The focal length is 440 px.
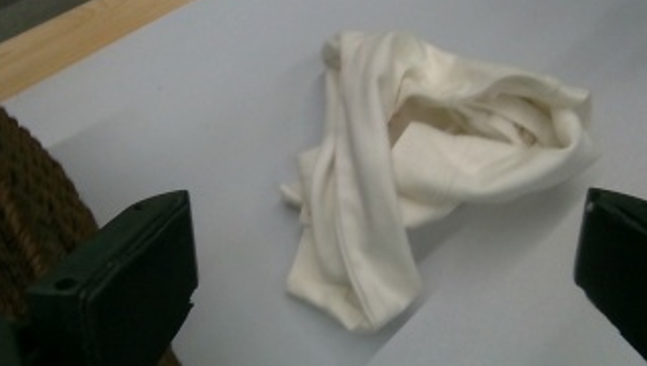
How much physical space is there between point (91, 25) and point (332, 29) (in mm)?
231

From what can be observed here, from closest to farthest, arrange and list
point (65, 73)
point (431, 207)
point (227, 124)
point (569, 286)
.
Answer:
point (431, 207), point (569, 286), point (227, 124), point (65, 73)

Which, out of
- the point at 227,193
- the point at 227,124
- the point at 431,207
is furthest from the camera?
the point at 227,124

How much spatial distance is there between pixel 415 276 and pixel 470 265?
0.172 feet

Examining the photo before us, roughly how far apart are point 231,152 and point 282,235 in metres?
0.077

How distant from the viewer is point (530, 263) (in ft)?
0.893

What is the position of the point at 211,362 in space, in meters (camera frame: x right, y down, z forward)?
(-0.063, 0.102, 0.250)

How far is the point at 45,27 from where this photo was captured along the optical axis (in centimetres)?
42.3

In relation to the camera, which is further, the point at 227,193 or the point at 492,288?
the point at 227,193

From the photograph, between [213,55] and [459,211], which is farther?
[213,55]

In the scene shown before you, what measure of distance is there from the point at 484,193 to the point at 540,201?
89 mm

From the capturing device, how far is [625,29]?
0.374m

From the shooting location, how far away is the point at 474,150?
24.1 centimetres

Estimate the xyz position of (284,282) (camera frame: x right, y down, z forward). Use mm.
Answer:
(-24, 61, 272)

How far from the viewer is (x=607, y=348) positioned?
245 millimetres

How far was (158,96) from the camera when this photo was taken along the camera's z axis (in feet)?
1.147

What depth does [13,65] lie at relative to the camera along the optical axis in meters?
0.398

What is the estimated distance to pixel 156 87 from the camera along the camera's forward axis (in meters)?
0.354

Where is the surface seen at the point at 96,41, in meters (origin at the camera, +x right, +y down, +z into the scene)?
(-0.209, -0.130, 0.411)

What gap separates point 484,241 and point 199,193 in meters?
0.194

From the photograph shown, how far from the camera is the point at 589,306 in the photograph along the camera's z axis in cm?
25.8

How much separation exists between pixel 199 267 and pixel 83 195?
0.102 metres

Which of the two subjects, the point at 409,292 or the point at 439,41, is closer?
the point at 409,292
